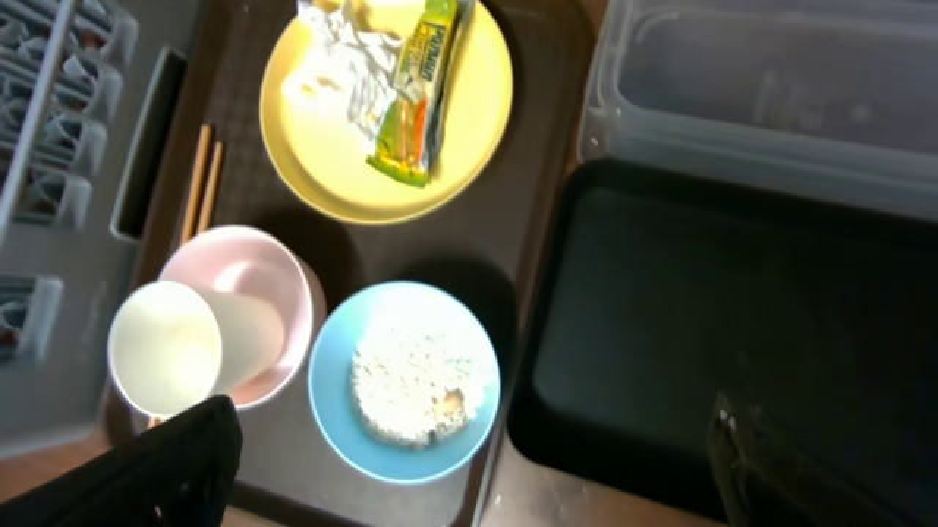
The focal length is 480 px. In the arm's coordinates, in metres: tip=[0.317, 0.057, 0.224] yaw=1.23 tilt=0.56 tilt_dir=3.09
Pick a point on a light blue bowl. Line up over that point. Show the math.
Light blue bowl: pixel (392, 300)
Where the gripper would land: (525, 350)
Gap right in the image ≈ -0.087 m
Gap up in the image ≈ 0.032 m
Image right, in the arm's axes = (cos(yaw), sin(yaw)) = (cos(1.23), sin(1.23)) = (0.334, 0.942)
Image up, in the arm's axes = (-sin(yaw), cos(yaw)) = (-0.942, 0.334)
Move = gap right · image right + gap up · image up = -0.087 · (0.334, 0.942) + 0.032 · (-0.942, 0.334) = (-0.059, -0.071) m
Goal = tip + move = (0.317, 0.057) + (-0.059, -0.071) = (0.258, -0.014) m
Length of the move = √((-0.059)² + (-0.071)²) = 0.092 m
Already lined up (within 0.02 m)? 0.092 ≥ 0.02, so no
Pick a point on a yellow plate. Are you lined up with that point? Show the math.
Yellow plate: pixel (317, 154)
Where the gripper would land: (525, 350)
Gap right in the image ≈ -0.152 m
Gap up in the image ≈ 0.140 m
Image right, in the arm's axes = (cos(yaw), sin(yaw)) = (cos(1.23), sin(1.23)) = (0.334, 0.942)
Image up, in the arm's axes = (-sin(yaw), cos(yaw)) = (-0.942, 0.334)
Move = gap right · image right + gap up · image up = -0.152 · (0.334, 0.942) + 0.140 · (-0.942, 0.334) = (-0.183, -0.096) m
Goal = tip + move = (0.317, 0.057) + (-0.183, -0.096) = (0.134, -0.039) m
Length of the move = √((-0.183)² + (-0.096)²) = 0.207 m
Lined up (within 0.02 m)? 0.207 ≥ 0.02, so no
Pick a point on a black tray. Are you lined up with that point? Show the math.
Black tray: pixel (740, 292)
Where the gripper would land: (525, 350)
Gap right in the image ≈ 0.136 m
Gap up in the image ≈ 0.039 m
Image right, in the arm's axes = (cos(yaw), sin(yaw)) = (cos(1.23), sin(1.23)) = (0.334, 0.942)
Image up, in the arm's axes = (-sin(yaw), cos(yaw)) = (-0.942, 0.334)
Move = gap right · image right + gap up · image up = 0.136 · (0.334, 0.942) + 0.039 · (-0.942, 0.334) = (0.009, 0.141) m
Goal = tip + move = (0.317, 0.057) + (0.009, 0.141) = (0.326, 0.198) m
Length of the move = √(0.009² + 0.141²) = 0.141 m
Lined up (within 0.02 m)? 0.141 ≥ 0.02, so no
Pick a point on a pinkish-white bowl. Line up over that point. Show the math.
Pinkish-white bowl: pixel (232, 261)
Where the gripper would land: (525, 350)
Gap right in the image ≈ -0.201 m
Gap up in the image ≈ 0.058 m
Image right, in the arm's axes = (cos(yaw), sin(yaw)) = (cos(1.23), sin(1.23)) = (0.334, 0.942)
Image up, in the arm's axes = (-sin(yaw), cos(yaw)) = (-0.942, 0.334)
Move = gap right · image right + gap up · image up = -0.201 · (0.334, 0.942) + 0.058 · (-0.942, 0.334) = (-0.122, -0.170) m
Goal = tip + move = (0.317, 0.057) + (-0.122, -0.170) = (0.195, -0.113) m
Length of the move = √((-0.122)² + (-0.170)²) = 0.209 m
Already lined up (within 0.02 m)? 0.209 ≥ 0.02, so no
